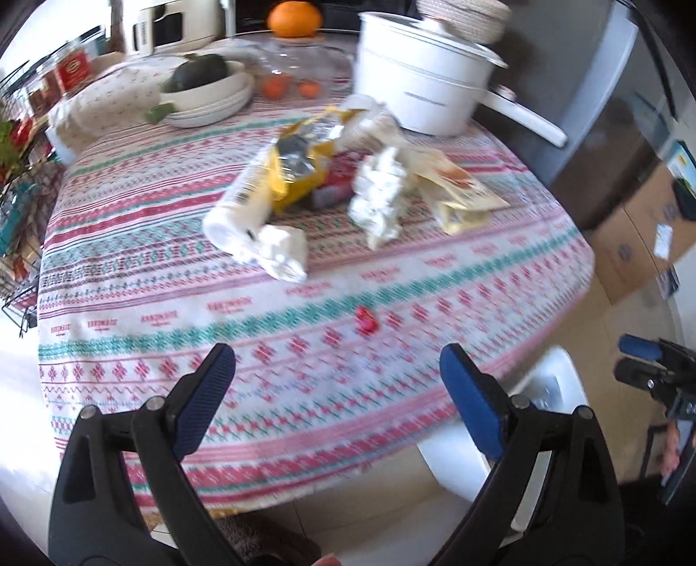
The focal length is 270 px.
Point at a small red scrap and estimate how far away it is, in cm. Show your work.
Pixel: (366, 320)
Endpoints: (358, 307), (371, 334)
Size in pixels = √((371 - 358)² + (334 - 307)²) = 30 px
Physical size ≈ 2.7 cm
Depth = focal length × physical size / size in pixels = 270 × 2.7 / 30 = 24.3 cm
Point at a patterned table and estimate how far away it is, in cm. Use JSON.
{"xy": [392, 279], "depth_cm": 25.5}
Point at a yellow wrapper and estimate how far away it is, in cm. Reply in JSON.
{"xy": [296, 168], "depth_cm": 21.1}
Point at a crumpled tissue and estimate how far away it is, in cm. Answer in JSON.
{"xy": [283, 250], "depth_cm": 21.2}
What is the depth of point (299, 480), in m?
0.17
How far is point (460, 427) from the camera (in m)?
0.29
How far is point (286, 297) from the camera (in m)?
0.23
